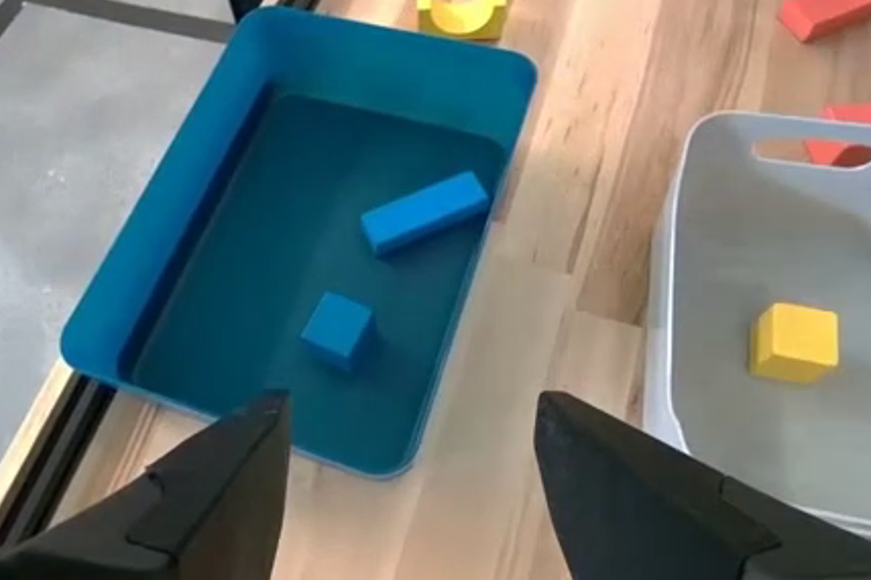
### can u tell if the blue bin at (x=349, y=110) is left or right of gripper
Confirmed: left.

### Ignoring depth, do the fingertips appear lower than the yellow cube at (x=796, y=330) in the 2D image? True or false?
True.

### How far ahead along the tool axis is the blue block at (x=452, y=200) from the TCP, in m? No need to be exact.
About 0.30 m, forward only.

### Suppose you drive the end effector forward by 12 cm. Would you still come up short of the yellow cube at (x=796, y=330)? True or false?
True

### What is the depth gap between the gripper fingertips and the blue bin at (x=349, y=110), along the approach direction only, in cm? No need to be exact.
Roughly 37 cm ahead of the tips.

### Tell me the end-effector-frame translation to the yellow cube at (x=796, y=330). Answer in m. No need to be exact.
Go 0.21 m to the right, 0.07 m down and 0.21 m forward.

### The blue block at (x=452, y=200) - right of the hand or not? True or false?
True

